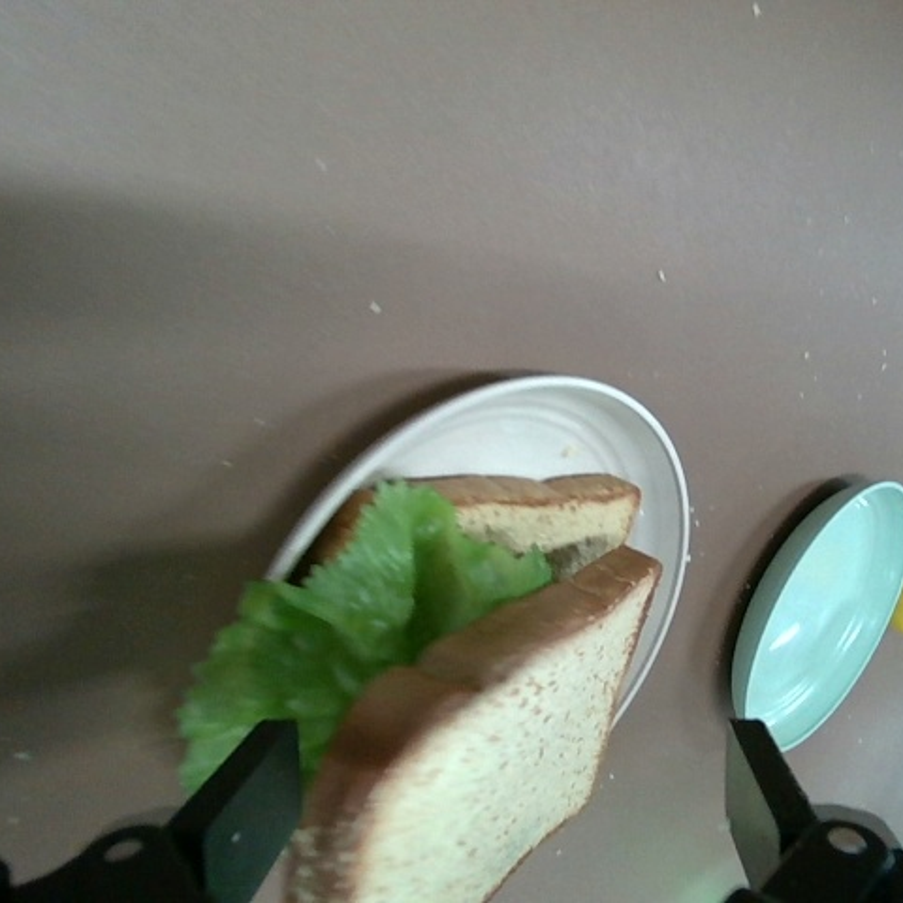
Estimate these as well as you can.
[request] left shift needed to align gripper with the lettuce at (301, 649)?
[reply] yes
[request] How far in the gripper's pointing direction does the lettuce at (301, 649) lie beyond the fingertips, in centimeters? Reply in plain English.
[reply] Measured along the approach axis, the fingertips are short of the lettuce at (301, 649) by 3.4 cm.
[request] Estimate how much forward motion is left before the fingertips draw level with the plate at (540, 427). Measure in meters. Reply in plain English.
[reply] For the fingertips to be even with the plate at (540, 427), the arm must advance 0.119 m.
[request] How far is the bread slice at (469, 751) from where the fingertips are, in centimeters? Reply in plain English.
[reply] The straight-line distance between the gripper tips and the bread slice at (469, 751) is 1.3 cm.
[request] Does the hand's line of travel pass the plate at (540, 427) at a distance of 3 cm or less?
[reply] no
